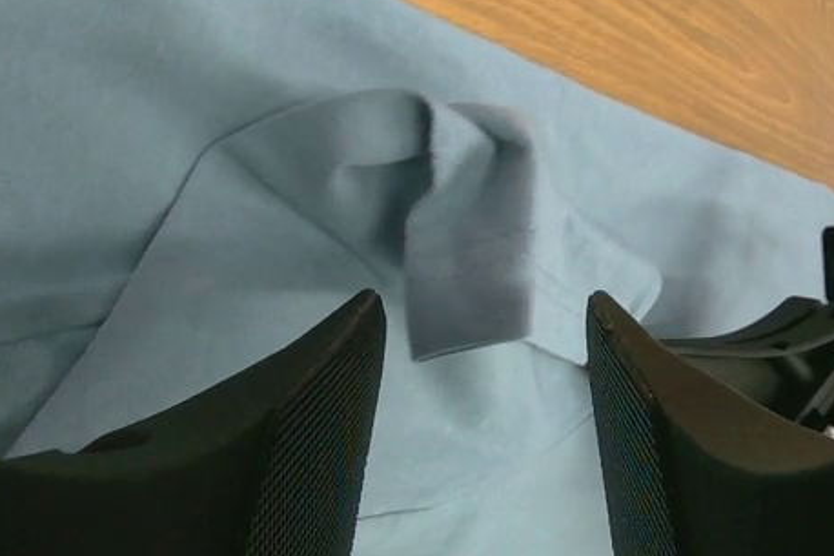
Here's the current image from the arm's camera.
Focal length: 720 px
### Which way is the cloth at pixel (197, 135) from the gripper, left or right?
left

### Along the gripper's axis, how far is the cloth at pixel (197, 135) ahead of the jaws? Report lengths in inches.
1.5

